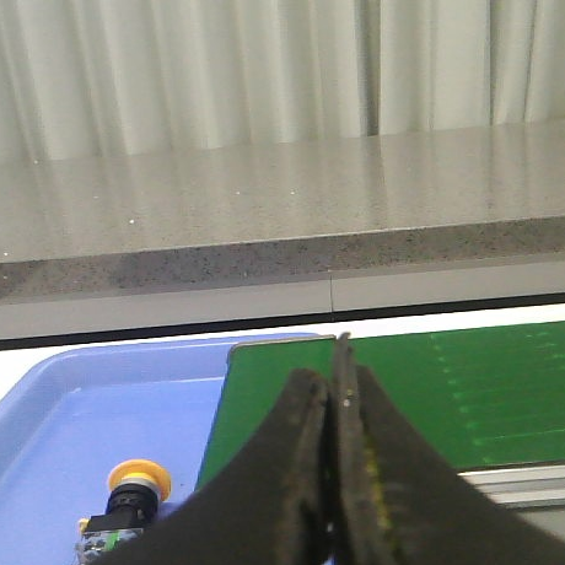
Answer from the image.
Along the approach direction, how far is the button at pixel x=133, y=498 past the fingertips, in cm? approx. 17.6 centimetres
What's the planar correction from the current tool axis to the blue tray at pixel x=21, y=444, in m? left 0.213 metres, down 0.194 metres
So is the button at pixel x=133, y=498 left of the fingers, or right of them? left
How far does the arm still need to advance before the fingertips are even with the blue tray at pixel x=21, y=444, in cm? approx. 26.7 centimetres
